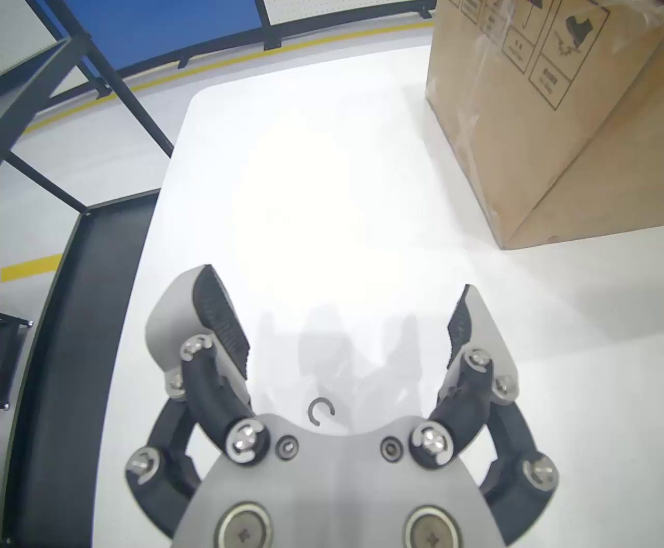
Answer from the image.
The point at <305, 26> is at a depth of 1632 mm.
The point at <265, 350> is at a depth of 193 mm.
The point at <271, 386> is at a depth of 181 mm.
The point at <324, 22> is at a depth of 1622 mm.
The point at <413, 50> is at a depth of 364 mm.
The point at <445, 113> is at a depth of 269 mm.
